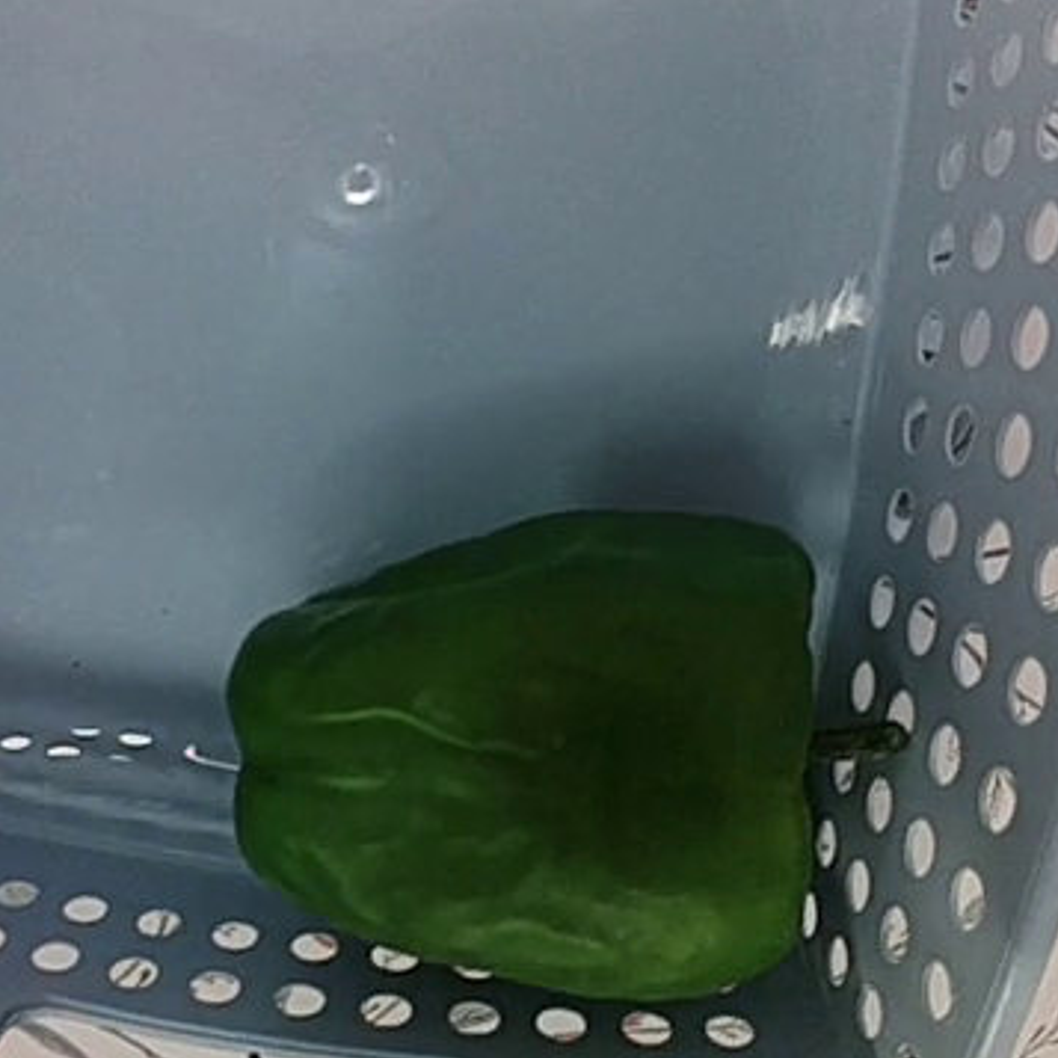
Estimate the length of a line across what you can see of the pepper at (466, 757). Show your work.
Actual size ≈ 8.1 cm
Edges: (241, 757), (810, 757)
Apparent size = 810 - 241 = 569 px
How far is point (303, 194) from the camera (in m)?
0.16
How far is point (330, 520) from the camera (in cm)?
17.5
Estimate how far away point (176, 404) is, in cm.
16.9
